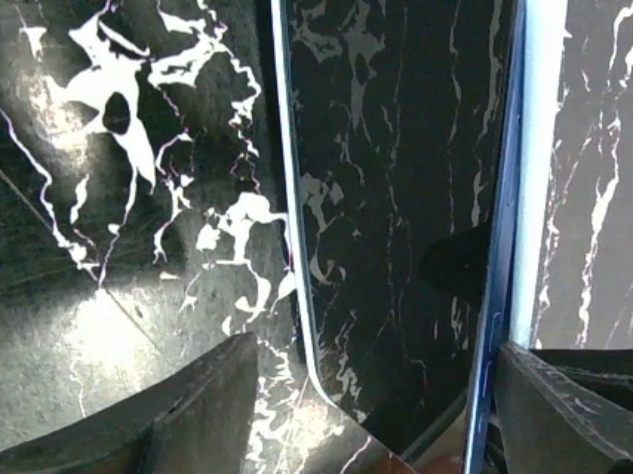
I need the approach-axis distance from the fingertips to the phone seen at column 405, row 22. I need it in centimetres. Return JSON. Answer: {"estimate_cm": 3.5}
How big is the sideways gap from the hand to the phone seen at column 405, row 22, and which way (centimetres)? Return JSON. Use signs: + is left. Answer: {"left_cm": -0.6}
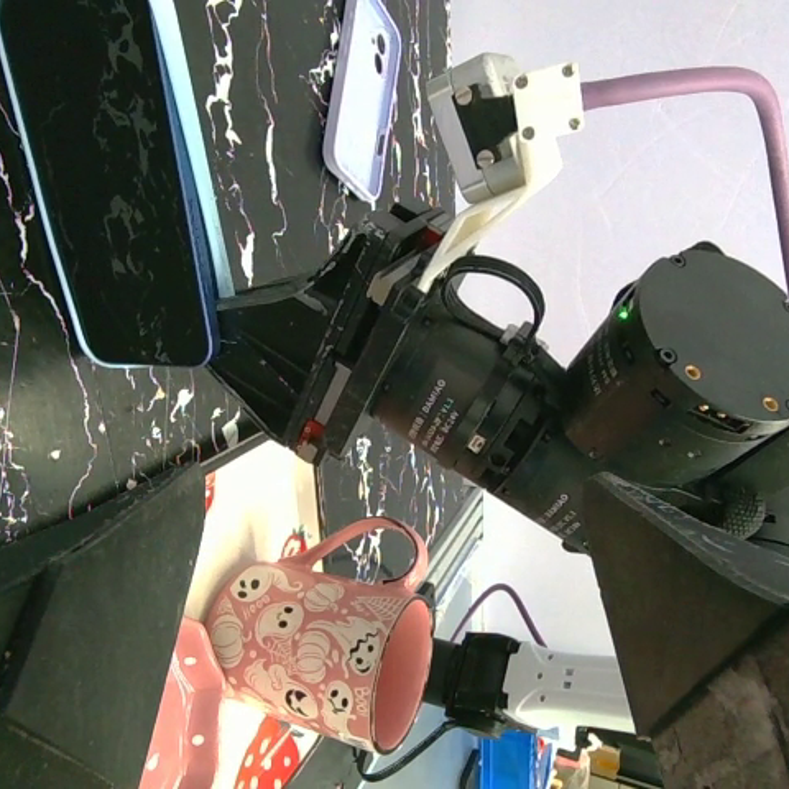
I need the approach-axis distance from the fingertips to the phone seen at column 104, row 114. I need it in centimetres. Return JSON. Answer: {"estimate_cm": 14.7}
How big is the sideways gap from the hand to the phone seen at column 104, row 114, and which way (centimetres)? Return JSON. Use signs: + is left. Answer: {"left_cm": 10.9}
